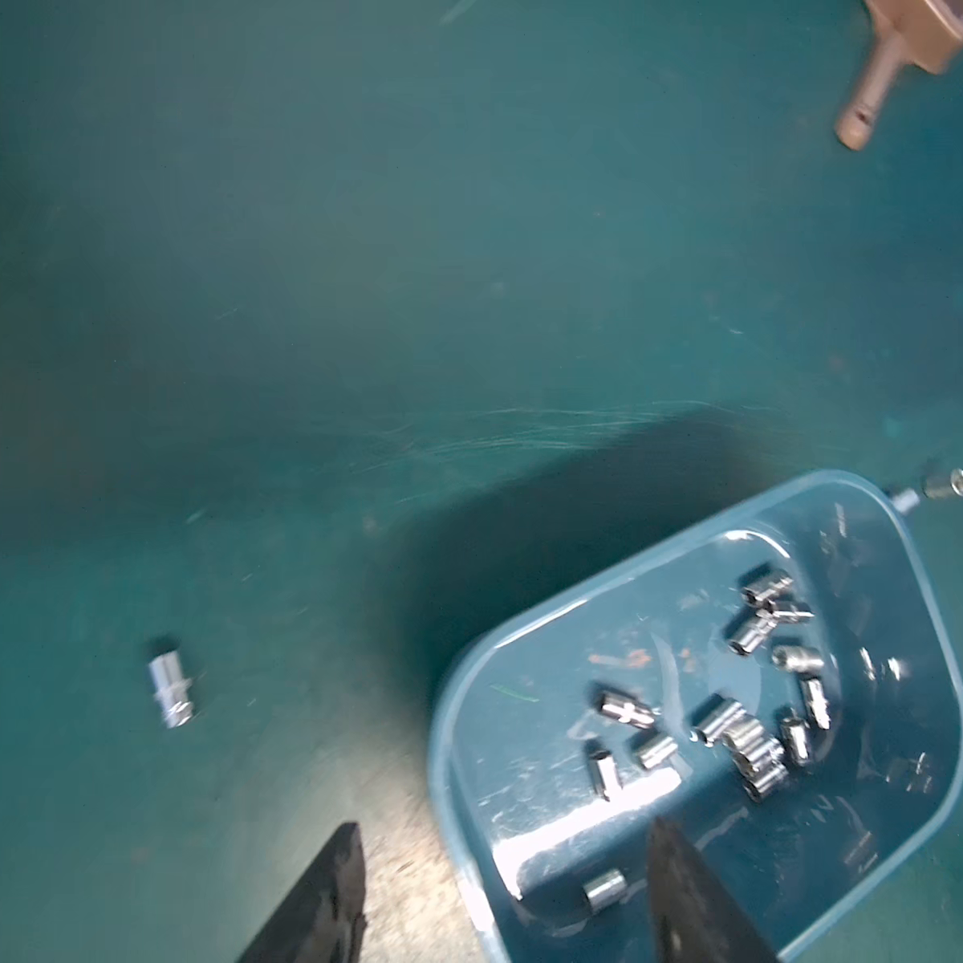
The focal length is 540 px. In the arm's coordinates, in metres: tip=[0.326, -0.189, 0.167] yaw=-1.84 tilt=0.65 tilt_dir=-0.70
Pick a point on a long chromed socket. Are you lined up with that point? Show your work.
Long chromed socket: pixel (171, 687)
Where the gripper would land if lowered vertically: (407, 661)
Error right in the picture ≈ -0.090 m
Error up in the picture ≈ -0.003 m
Picture right, in the arm's axes = (cos(yaw), sin(yaw)) = (cos(-1.84), sin(-1.84)) = (-0.266, -0.964)
Picture up, in the arm's axes = (-sin(yaw), cos(yaw)) = (0.964, -0.266)
Move = error right * picture right + error up * picture up = -0.090 * (-0.266, -0.964) + (-0.003) * (0.964, -0.266) = (0.021, 0.088) m
Goal = tip + move = (0.326, -0.189) + (0.021, 0.088) = (0.347, -0.101) m
Distance to move = sqrt(0.021^2 + 0.088^2) = 0.090 m
Lined up (within 0.02 m)? 0.090 >= 0.02, so no
